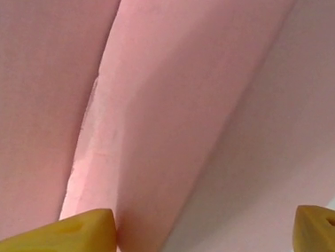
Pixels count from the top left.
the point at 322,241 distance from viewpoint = 7.2 centimetres
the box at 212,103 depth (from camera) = 6.7 centimetres
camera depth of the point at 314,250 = 7.7 centimetres
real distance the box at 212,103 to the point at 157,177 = 2.4 centimetres
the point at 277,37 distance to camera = 5.6 centimetres
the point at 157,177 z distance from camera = 8.2 centimetres
